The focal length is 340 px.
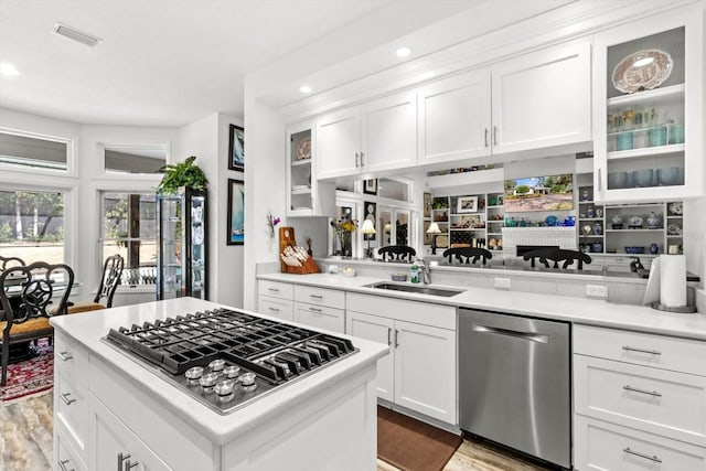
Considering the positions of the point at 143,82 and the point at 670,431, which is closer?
the point at 670,431

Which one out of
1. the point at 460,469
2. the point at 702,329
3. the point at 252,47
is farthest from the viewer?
the point at 252,47

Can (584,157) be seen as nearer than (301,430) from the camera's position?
No

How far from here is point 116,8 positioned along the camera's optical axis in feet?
7.71

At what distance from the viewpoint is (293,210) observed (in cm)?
369

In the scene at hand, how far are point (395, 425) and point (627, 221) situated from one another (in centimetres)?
213

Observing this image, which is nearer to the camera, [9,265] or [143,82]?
[143,82]

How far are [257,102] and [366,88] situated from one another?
1113 millimetres

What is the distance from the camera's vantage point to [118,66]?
125 inches

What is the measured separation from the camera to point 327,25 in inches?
102

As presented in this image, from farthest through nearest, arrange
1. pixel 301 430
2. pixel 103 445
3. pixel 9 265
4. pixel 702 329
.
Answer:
1. pixel 9 265
2. pixel 702 329
3. pixel 103 445
4. pixel 301 430

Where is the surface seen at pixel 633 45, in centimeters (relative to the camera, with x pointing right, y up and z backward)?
(157, 106, -193)

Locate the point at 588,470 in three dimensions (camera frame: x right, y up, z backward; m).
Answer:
(1.17, -1.17, -1.71)

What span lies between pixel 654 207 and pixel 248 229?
10.6 ft

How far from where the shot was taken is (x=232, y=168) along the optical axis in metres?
4.54

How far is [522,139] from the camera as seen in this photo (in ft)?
7.48

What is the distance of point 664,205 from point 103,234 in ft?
20.4

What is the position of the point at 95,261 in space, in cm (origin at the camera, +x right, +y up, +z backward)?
(-363, -37, -486)

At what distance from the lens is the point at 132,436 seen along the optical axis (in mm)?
998

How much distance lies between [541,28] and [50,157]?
18.8 ft

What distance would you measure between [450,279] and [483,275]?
266 mm

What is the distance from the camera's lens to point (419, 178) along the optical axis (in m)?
3.20

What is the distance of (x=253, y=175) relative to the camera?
3.40 meters
